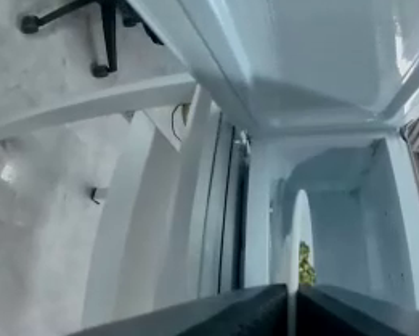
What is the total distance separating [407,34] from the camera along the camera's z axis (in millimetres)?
112

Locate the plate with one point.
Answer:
[299,242]

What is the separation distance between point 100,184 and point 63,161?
0.208 metres

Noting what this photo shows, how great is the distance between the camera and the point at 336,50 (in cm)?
15.2

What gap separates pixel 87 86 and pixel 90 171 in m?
0.343

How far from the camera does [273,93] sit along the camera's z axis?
0.232 meters

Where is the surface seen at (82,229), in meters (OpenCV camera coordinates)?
(-0.527, 0.242, 0.992)

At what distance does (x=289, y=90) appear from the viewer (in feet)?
0.720

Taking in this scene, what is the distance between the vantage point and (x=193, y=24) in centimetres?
14.9

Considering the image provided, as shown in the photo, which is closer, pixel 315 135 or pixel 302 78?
pixel 302 78

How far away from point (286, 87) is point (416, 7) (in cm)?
13.4

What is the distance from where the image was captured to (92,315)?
33.4 centimetres

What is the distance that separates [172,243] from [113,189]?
23.3 centimetres

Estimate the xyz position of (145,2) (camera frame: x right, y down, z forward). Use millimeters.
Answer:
(-44, -98, 135)

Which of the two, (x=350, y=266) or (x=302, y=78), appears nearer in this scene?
(x=302, y=78)

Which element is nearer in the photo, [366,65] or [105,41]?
[366,65]

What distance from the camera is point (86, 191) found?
3.313ft

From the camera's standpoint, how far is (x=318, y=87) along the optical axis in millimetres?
205
